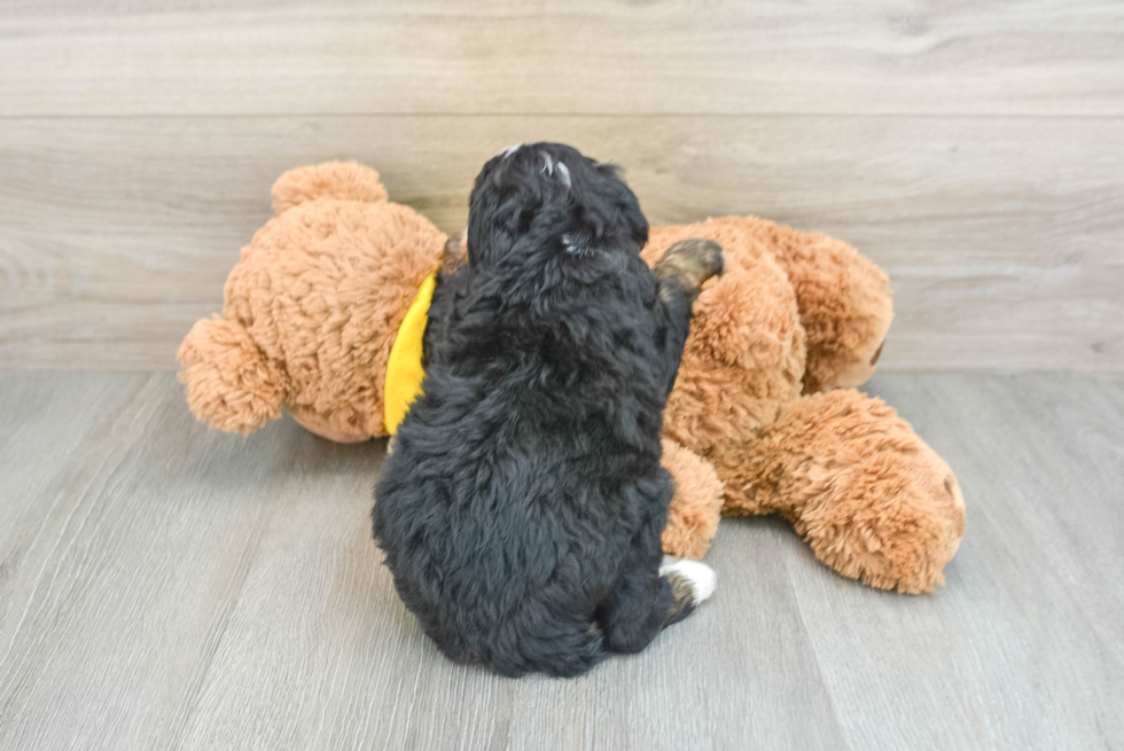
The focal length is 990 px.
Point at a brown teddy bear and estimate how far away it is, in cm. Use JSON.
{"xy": [718, 409], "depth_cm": 62.3}
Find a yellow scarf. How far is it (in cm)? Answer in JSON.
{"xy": [407, 359], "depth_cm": 60.0}
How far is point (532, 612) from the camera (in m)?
0.504
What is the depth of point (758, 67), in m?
0.667
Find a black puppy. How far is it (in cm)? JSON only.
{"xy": [543, 428], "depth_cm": 50.4}
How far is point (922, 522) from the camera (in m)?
0.570
